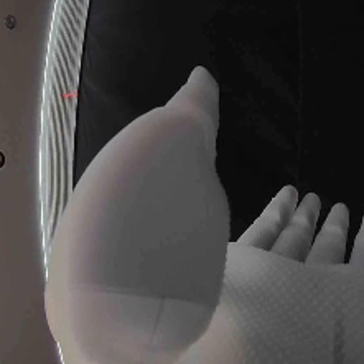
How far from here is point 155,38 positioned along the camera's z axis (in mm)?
803

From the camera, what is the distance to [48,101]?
117.2 centimetres

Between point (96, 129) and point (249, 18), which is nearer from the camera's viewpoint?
point (249, 18)

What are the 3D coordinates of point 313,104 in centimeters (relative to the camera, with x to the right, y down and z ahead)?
(31.4, -14.2, 45.9)

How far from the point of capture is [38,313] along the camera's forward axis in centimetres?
132.1

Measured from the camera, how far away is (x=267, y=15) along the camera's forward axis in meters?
0.503

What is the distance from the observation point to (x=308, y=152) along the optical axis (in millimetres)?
481

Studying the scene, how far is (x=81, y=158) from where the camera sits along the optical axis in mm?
1292

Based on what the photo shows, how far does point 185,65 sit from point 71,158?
3.142ft

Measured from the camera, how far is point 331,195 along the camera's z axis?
0.455 m

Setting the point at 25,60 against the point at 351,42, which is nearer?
the point at 351,42

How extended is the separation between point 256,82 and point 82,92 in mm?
1072

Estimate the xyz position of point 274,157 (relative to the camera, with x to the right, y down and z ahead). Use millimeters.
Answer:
(237, -48, 545)

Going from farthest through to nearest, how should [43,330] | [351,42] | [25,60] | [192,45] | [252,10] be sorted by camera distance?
[43,330] > [25,60] > [192,45] > [252,10] > [351,42]

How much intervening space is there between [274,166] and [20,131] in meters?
1.275

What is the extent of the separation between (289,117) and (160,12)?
608mm

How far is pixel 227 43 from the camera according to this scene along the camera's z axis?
596mm

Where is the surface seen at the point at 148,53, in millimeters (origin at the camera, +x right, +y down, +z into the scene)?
(-142, -408, 835)

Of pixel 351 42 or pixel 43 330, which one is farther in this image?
pixel 43 330

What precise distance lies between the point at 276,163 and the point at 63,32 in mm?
1309

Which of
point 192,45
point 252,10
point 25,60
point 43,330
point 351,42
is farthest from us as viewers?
point 43,330

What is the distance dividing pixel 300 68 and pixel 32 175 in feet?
4.566

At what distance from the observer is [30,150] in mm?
1146
